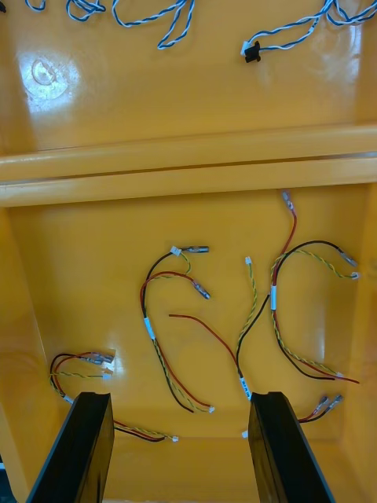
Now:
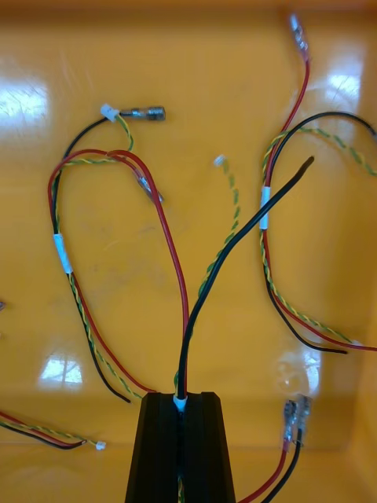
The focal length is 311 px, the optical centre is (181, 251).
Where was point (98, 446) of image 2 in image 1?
[174, 439]
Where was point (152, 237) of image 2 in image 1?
[204, 317]
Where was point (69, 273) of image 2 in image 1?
[153, 339]
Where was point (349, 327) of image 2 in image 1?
[334, 363]
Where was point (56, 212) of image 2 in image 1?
[145, 306]
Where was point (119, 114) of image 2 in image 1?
[181, 251]
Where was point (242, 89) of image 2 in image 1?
[255, 232]
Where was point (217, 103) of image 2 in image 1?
[240, 241]
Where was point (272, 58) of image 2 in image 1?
[272, 214]
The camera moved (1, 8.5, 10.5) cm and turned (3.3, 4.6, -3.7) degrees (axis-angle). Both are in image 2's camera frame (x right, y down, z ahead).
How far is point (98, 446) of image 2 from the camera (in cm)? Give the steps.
Same point in image 1: (174, 439)
Lens distortion: small
With the camera's turn undone = (174, 439) rotated by (-3.3, -4.6, 3.7) degrees = (135, 464)
Disparity in x = 135 − 98 = 37 px
Pixels from centre = 135 − 181 = -46 px
Depth = (focal length × move right − pixels from centre × move ahead) ÷ disparity = (311 × 1 − (-46) × 10.5) ÷ 37 = (311 − (-483)) ÷ 37 = 794 ÷ 37 = 21.5 cm
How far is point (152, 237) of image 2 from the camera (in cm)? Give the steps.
Same point in image 1: (204, 317)
Lens distortion: small
With the camera's turn undone = (204, 317) rotated by (-3.3, -4.6, 3.7) degrees = (174, 336)
Disparity in y = 336 − 237 = 99 px
Pixels from centre = 336 − 251 = 85 px
Depth = (focal length × move down − pixels from centre × move ahead) ÷ disparity = (311 × 8.5 − 85 × 10.5) ÷ 99 = (2643.5 − 892.5) ÷ 99 = 1751 ÷ 99 = 17.7 cm
